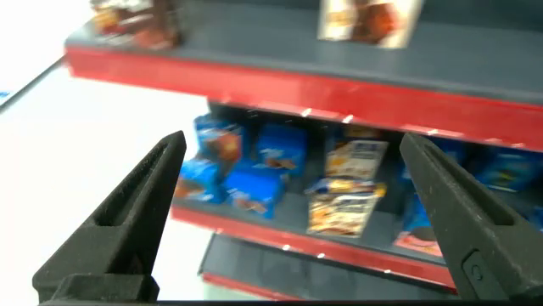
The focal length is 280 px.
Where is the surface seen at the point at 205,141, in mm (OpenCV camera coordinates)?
(-155, -31, 654)

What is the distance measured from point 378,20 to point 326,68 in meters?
0.067

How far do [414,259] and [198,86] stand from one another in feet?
1.643

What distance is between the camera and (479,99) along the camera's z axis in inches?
9.00

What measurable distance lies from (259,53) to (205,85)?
6.3 cm

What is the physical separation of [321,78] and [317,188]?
26.1 cm

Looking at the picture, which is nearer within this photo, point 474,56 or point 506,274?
point 506,274

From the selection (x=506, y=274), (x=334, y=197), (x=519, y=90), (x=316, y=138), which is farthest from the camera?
(x=316, y=138)

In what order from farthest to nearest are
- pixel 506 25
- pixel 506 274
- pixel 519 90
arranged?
pixel 506 25 → pixel 519 90 → pixel 506 274

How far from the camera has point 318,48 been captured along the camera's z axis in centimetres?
27.4

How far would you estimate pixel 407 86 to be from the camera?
238 mm

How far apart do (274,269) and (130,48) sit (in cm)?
70.8

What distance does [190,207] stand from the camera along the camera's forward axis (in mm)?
613

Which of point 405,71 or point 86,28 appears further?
point 86,28

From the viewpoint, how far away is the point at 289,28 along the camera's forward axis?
0.300m

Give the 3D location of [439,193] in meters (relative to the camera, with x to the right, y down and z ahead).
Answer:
(0.058, 0.013, 0.096)

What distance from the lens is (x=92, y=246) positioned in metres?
0.071

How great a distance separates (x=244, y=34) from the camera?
29.4 cm

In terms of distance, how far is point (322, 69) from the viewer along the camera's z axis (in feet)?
0.823

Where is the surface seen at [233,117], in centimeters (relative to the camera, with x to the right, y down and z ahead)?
(-9.0, -8.7, 65.6)

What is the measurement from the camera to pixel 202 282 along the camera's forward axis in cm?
83.9

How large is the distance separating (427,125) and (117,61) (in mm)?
311

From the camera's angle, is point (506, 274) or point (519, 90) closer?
point (506, 274)
